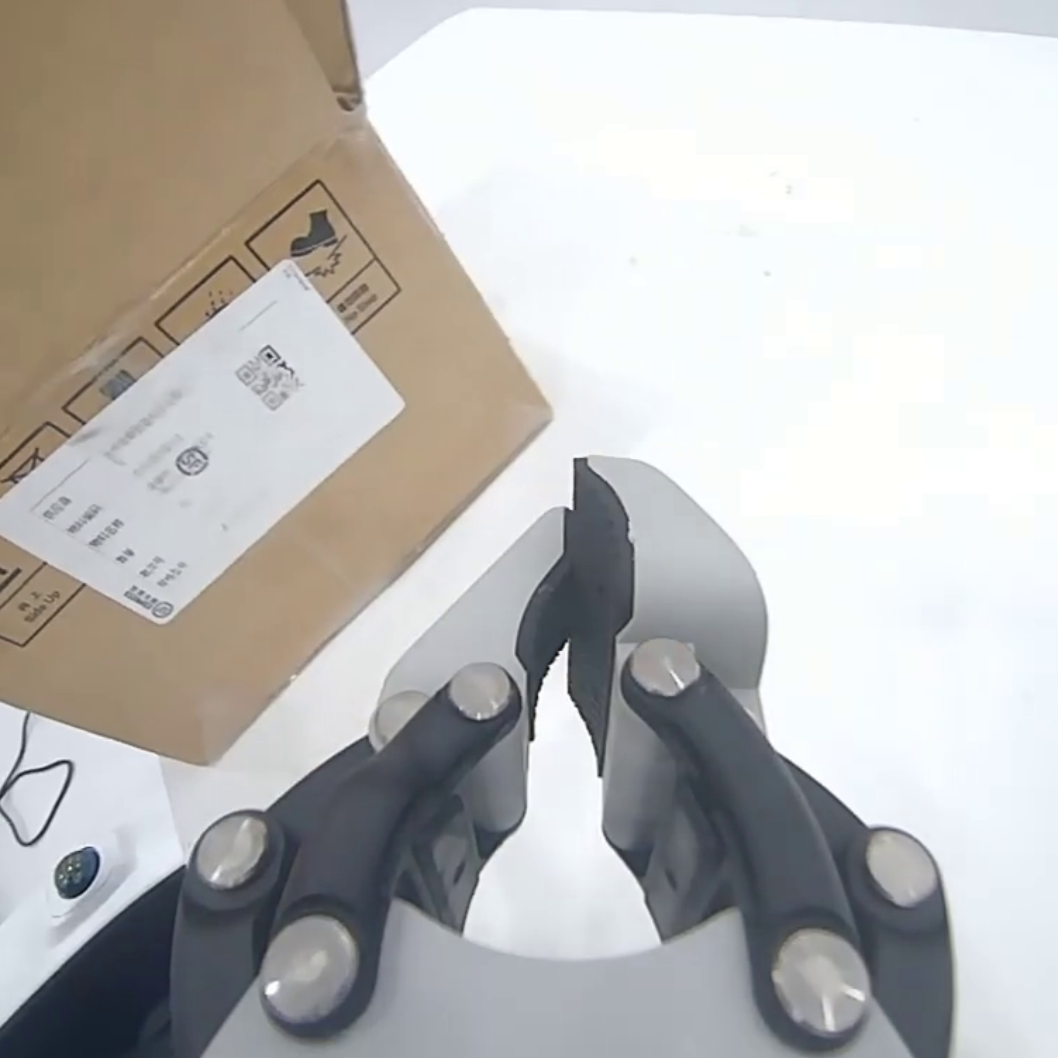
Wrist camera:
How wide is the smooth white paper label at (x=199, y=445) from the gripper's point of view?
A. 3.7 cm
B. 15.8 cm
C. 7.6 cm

C

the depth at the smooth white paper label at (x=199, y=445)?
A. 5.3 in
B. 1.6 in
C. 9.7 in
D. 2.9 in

C

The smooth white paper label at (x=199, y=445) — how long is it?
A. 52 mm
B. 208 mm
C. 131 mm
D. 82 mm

C

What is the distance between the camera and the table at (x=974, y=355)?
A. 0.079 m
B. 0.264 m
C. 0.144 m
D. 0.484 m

B

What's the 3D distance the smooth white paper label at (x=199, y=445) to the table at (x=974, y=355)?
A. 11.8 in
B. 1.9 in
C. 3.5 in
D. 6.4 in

A

